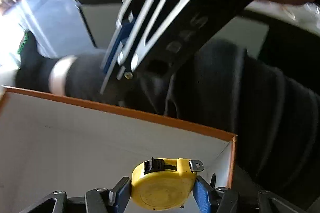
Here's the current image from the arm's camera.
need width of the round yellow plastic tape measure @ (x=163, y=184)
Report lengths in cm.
4.0 centimetres
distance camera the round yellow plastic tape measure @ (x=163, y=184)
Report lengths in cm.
11.7 centimetres
